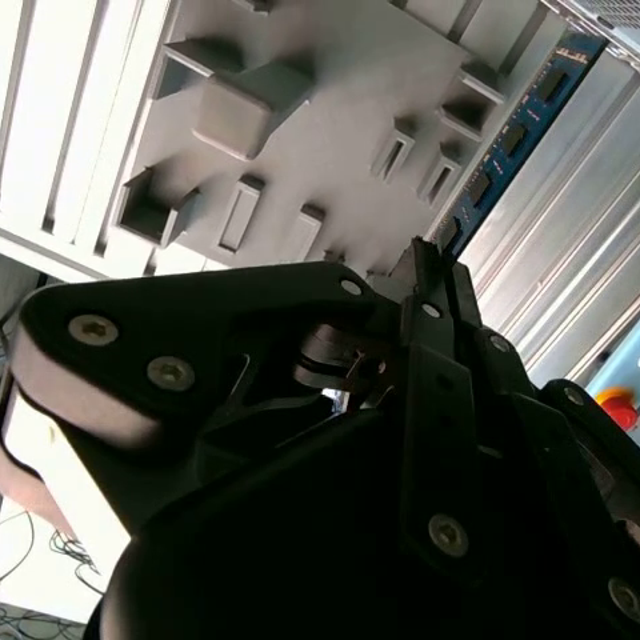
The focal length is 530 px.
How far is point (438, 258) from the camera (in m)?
0.163
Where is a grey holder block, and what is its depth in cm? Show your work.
Pixel: (144, 216)
Edge pixels: (123, 191), (187, 223)
Size in the image = sqrt((187 - 123)**2 + (223 - 191)**2) = 72 px
True size ~ 4.6 cm
Depth = focal length * true size / size in the image = 530 * 4.6 / 72 = 33.9 cm
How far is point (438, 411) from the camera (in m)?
0.090
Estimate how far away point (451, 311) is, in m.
0.145
